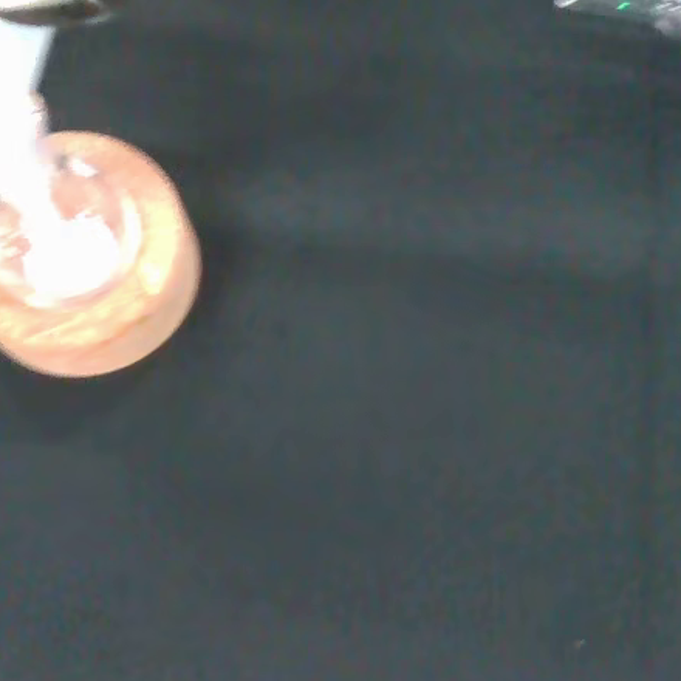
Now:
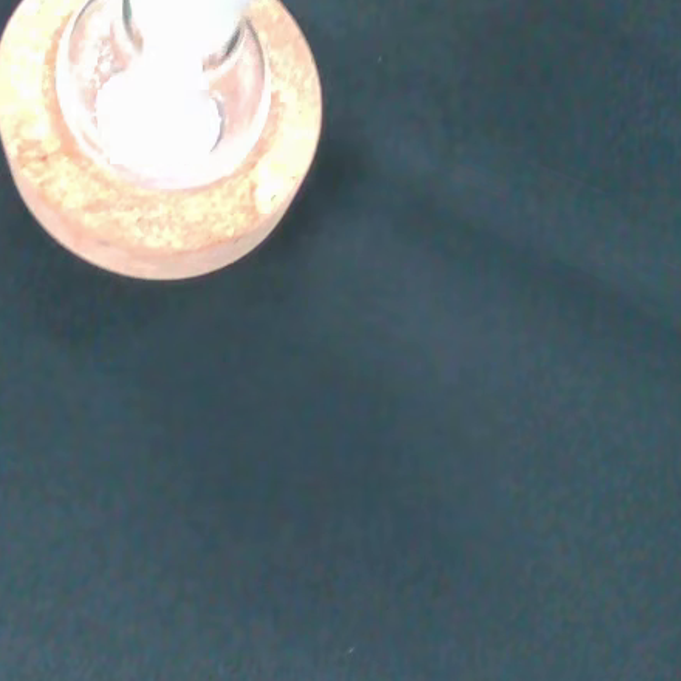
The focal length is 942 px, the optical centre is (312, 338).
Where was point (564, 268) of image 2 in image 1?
[434, 258]
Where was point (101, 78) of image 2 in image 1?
[11, 242]
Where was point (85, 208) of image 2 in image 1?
[27, 333]
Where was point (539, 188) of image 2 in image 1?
[395, 203]
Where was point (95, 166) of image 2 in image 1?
[26, 305]
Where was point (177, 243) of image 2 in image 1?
[98, 336]
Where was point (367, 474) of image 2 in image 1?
[313, 468]
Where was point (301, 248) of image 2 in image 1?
[215, 313]
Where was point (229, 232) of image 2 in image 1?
[134, 317]
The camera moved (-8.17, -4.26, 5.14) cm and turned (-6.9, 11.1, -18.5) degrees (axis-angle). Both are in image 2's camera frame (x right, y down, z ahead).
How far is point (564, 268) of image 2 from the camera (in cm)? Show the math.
In image 1: (434, 258)
Lens distortion: small
Corrected for the turn = (434, 258) rotated by (6.9, -11.1, 18.5) degrees = (292, 159)
Disparity in x = 292 - 564 = -272 px
Pixels from centre = 292 - 312 = -20 px
Depth = (focal length * move right - pixels from centre * move ahead) / disparity = (942 * (-8.17) - (-20) * 5.14) / (-272) = (-7696.14 - (-102.8)) / (-272) = -7593.34 / (-272) = 27.9 cm
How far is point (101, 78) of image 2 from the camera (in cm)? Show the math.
In image 1: (11, 242)
Lens distortion: small
Corrected for the turn = (11, 242) rotated by (6.9, -11.1, 18.5) degrees = (-142, -19)
Disparity in x = -142 - 101 = -243 px
Pixels from centre = -142 - 312 = -454 px
Depth = (focal length * move right - pixels from centre * move ahead) / disparity = (942 * (-8.17) - (-454) * 5.14) / (-243) = (-7696.14 - (-2333.56)) / (-243) = -5362.58 / (-243) = 22.1 cm
